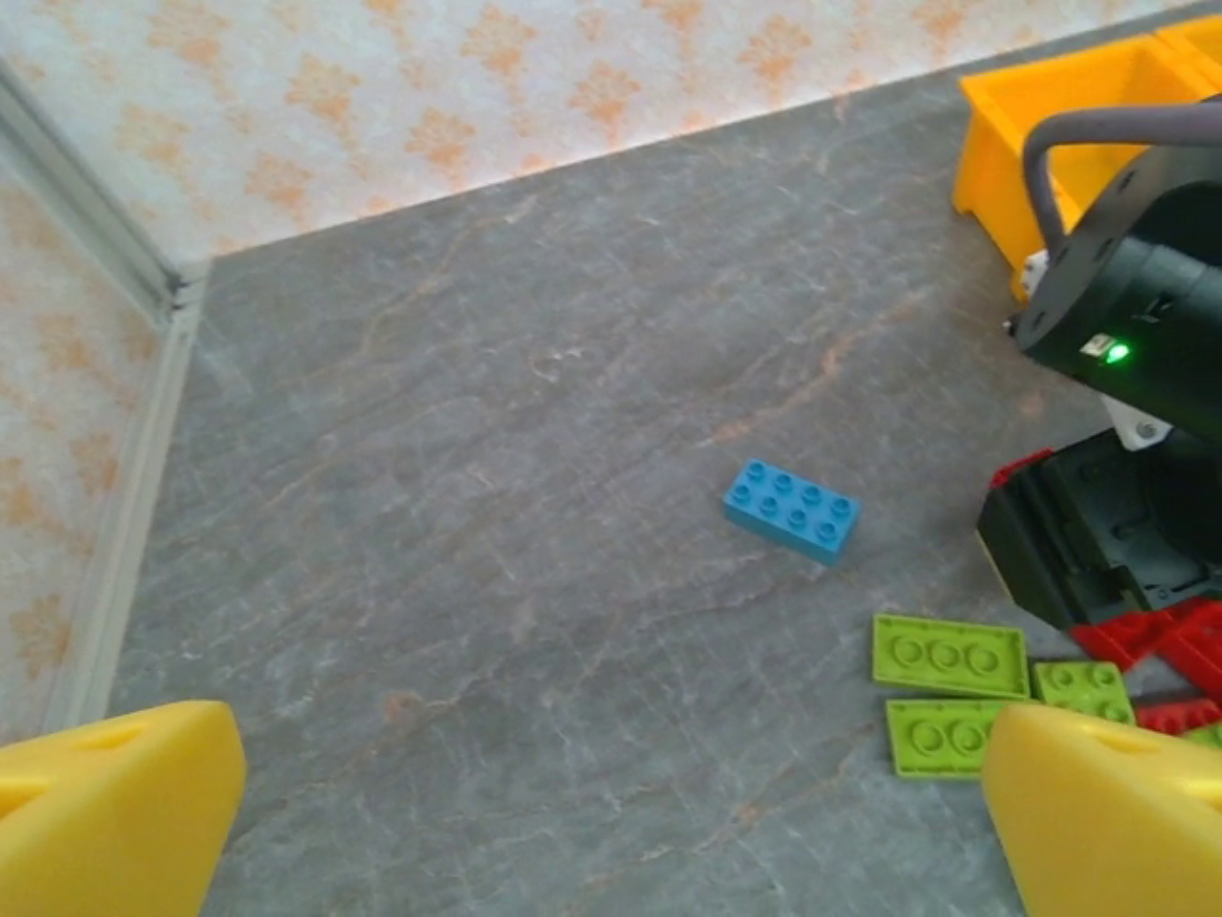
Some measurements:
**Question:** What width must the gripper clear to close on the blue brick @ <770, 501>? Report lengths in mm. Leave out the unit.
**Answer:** 35

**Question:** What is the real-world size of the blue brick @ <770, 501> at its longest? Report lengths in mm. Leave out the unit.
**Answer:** 64

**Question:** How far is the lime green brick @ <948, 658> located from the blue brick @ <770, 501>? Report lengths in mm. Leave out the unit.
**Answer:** 111

